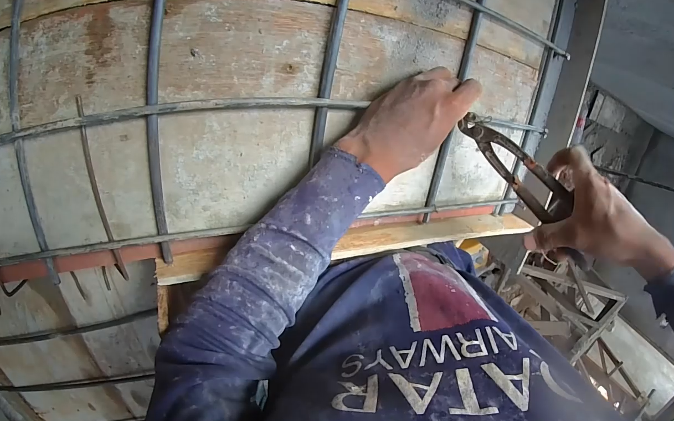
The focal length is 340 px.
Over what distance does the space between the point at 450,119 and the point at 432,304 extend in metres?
0.166

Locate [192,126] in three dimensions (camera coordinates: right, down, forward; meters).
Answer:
(-0.132, -0.077, 0.282)

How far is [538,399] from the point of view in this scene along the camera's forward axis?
16.7cm

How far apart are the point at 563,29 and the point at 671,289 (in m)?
0.425

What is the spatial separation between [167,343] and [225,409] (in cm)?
8.2

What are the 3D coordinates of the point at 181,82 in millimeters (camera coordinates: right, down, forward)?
(-138, -111, 259)

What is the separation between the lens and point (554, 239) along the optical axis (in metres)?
0.287

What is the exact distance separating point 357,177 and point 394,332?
13.6 centimetres

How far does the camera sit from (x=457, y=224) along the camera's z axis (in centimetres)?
48.2

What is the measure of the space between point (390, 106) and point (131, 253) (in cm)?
29.9

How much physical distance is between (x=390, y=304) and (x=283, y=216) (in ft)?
0.407

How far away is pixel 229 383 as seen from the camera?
227 millimetres

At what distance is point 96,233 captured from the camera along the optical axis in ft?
0.913

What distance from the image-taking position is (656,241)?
20.0 centimetres

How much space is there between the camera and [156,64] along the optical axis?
0.762ft

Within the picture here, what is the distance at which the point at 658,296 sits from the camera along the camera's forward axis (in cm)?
20.9

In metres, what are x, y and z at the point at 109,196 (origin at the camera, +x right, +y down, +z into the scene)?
(-0.220, -0.018, 0.272)

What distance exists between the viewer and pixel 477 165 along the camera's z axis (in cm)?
46.2
